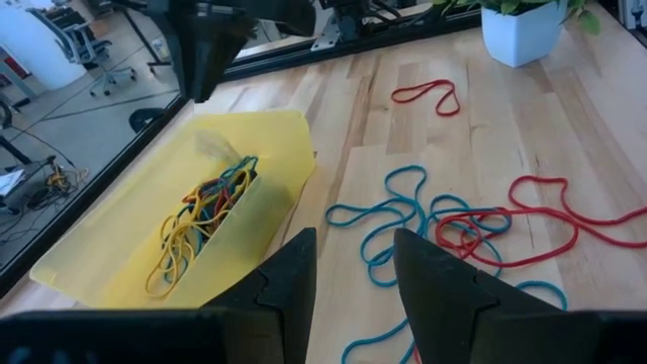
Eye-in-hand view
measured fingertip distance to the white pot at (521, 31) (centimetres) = 38.8
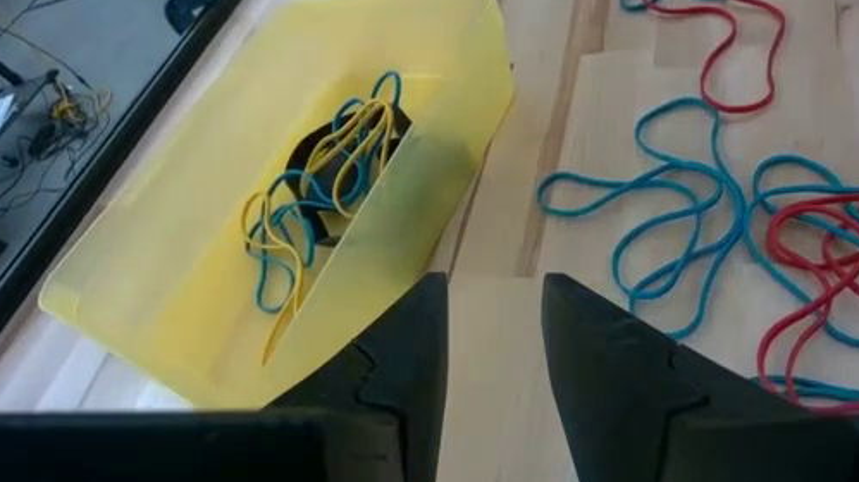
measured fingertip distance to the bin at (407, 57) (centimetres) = 31.0
